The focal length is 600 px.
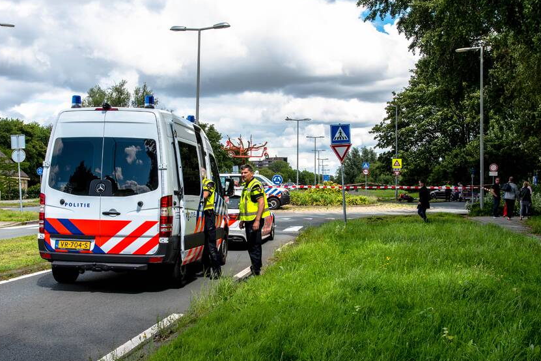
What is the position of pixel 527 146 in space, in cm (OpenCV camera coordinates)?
(1354, -176, 3215)

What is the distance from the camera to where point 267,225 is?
48.5 ft

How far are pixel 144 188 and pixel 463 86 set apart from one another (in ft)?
91.8

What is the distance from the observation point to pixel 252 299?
6.27 m

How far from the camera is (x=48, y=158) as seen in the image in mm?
7992

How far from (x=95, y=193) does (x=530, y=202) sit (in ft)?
63.5

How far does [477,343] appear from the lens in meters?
4.63

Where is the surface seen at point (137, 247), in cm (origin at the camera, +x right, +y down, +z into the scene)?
(-174, 88, 772)

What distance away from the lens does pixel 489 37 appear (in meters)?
27.1

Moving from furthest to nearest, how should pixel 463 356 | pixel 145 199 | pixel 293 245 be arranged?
pixel 293 245, pixel 145 199, pixel 463 356

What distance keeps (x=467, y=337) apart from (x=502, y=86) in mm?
27997

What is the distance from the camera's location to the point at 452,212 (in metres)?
28.9

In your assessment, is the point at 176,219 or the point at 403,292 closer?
the point at 403,292

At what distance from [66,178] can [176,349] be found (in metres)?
4.20

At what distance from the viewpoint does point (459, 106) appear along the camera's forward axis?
35.6m

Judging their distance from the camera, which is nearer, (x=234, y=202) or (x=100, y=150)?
(x=100, y=150)

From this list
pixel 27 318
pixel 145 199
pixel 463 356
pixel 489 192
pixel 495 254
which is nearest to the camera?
pixel 463 356

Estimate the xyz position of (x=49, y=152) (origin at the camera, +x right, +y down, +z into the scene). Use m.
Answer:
(-3.01, -0.39, 8.05)

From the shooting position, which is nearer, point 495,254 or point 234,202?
point 495,254

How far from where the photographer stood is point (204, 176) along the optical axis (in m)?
9.33

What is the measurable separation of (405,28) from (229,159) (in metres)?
41.1

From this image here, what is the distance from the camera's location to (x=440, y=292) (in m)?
6.50

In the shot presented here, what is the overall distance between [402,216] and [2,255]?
1602 centimetres
